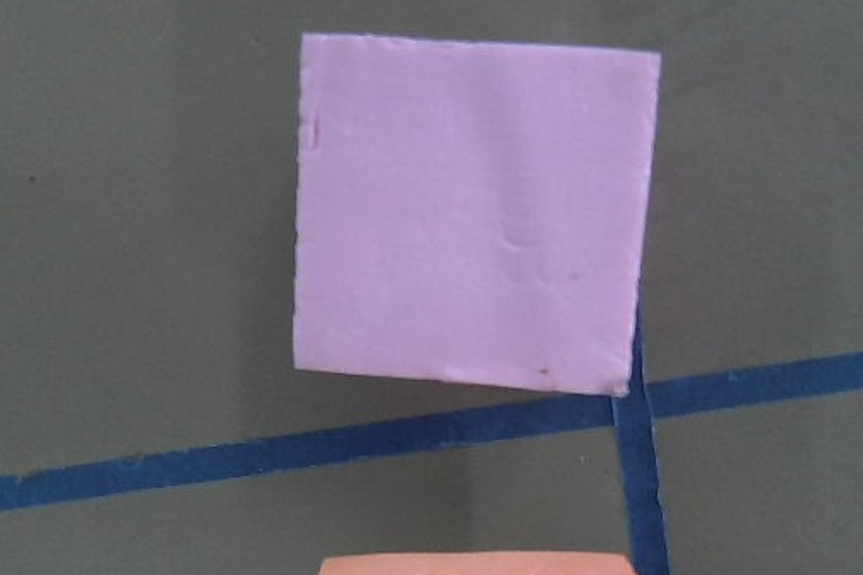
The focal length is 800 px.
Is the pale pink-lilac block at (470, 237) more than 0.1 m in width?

No

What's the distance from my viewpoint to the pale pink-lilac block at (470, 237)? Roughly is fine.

0.14 m

